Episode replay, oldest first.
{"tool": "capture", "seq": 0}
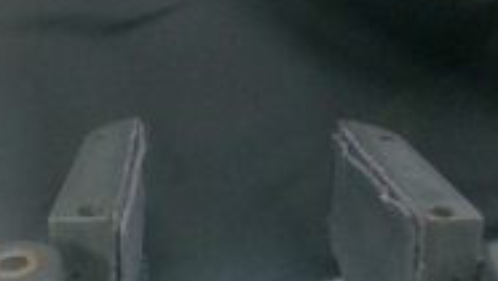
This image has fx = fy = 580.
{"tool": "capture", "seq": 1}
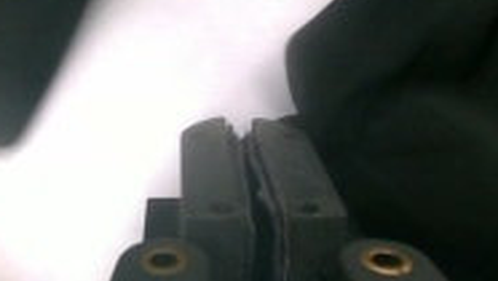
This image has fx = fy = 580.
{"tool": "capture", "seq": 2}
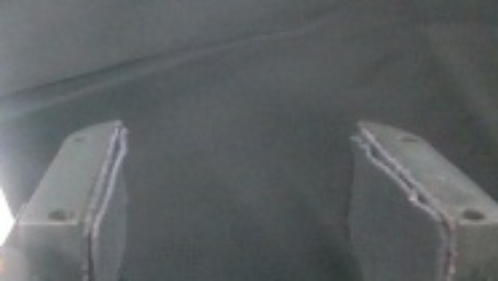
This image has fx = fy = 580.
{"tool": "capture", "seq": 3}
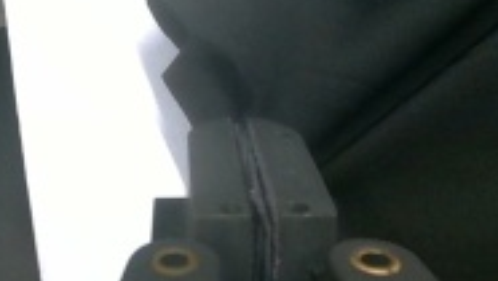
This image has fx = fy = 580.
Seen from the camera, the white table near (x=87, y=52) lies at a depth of one hundred fifty-three millimetres.
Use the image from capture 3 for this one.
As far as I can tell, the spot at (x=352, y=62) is one hundred sixty-one millimetres from the camera.
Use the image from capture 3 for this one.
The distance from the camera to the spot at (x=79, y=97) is one hundred forty-five millimetres.
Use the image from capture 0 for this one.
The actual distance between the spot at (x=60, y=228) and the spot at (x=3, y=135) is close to one hundred nine millimetres.
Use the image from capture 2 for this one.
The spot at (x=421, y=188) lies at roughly seventy-nine millimetres from the camera.
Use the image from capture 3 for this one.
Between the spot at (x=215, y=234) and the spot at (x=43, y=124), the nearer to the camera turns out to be the spot at (x=215, y=234).
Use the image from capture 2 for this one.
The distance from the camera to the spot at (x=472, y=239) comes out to seventy millimetres.
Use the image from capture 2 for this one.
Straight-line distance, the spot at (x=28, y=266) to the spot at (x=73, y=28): one hundred eight millimetres.
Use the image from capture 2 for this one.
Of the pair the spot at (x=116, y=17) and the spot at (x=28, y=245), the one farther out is the spot at (x=116, y=17).
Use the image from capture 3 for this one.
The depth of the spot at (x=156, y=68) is one hundred forty-seven millimetres.
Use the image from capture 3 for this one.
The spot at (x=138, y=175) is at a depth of one hundred thirty-five millimetres.
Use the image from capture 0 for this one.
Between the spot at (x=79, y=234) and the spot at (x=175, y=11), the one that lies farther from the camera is the spot at (x=175, y=11).
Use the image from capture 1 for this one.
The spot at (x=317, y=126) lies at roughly one hundred five millimetres from the camera.
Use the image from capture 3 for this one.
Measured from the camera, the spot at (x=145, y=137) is one hundred forty millimetres away.
